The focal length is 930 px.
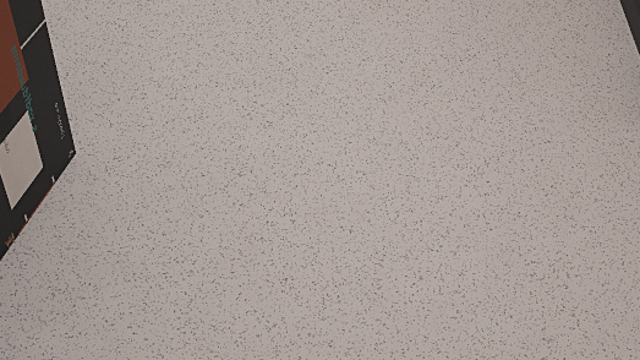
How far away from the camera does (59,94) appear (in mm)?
517

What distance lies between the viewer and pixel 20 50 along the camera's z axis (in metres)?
0.467

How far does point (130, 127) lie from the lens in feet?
1.872

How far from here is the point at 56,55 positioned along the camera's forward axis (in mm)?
616

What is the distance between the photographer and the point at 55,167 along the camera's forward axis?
20.94 inches

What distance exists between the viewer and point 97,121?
57.3 cm

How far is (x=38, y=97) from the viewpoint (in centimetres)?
49.5
